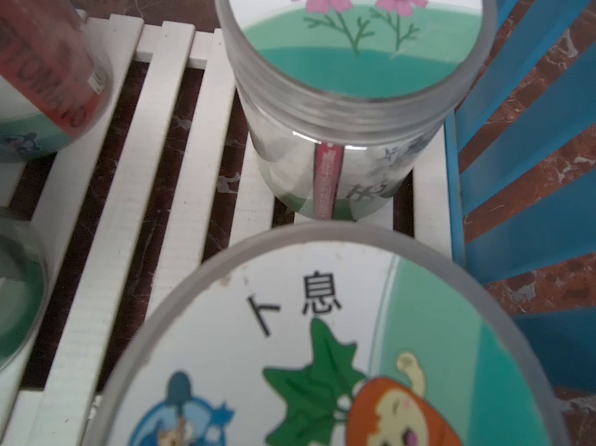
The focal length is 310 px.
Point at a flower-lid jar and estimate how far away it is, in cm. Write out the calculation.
Pixel: (359, 22)
Edge pixels: (236, 78), (474, 78)
Apparent size = 474 - 236 = 238 px
Actual size: about 6.8 cm
Distance = focal length * actual size / apparent size = 310 * 6.8 / 238 = 8.9 cm
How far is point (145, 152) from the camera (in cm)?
16.3
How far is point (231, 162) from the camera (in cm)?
17.7
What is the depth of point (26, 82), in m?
0.129
